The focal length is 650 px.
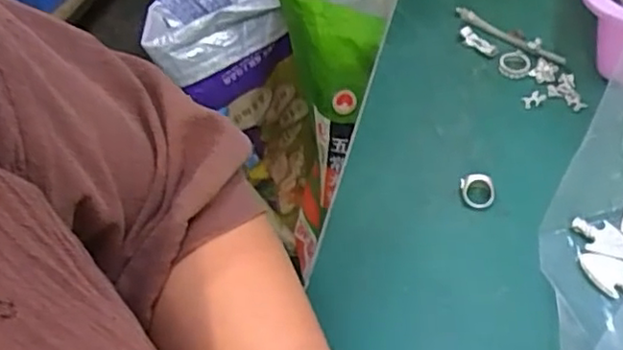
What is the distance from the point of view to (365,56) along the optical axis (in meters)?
0.723

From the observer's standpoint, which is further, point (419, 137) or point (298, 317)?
point (419, 137)

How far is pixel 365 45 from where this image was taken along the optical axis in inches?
28.22

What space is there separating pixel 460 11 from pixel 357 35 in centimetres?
18.3

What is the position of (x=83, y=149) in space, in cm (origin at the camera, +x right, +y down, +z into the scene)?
(-9.1, -1.0, 25.8)

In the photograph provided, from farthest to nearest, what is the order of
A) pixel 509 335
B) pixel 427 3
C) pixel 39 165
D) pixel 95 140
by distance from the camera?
pixel 427 3 → pixel 509 335 → pixel 95 140 → pixel 39 165

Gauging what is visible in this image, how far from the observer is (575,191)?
0.411 meters

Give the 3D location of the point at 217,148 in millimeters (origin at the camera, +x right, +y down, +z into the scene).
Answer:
(-48, -14, 328)

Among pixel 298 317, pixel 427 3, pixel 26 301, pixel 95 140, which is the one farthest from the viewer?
pixel 427 3

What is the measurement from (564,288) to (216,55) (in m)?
0.634

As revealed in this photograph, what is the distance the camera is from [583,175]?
1.355ft

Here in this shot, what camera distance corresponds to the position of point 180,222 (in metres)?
0.304

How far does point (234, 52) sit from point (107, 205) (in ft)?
2.160

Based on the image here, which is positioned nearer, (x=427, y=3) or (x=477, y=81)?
(x=477, y=81)

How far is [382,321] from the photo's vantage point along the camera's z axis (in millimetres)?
374

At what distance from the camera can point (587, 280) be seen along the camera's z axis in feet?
1.270

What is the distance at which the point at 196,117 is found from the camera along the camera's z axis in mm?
329

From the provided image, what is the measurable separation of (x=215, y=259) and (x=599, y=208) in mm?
247

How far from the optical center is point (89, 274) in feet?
0.798

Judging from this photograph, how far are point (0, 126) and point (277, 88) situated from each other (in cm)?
77.9

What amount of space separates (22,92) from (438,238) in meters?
0.262

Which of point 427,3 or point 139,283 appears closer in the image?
point 139,283

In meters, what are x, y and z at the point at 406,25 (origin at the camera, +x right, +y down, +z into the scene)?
(0.079, -0.125, 0.537)
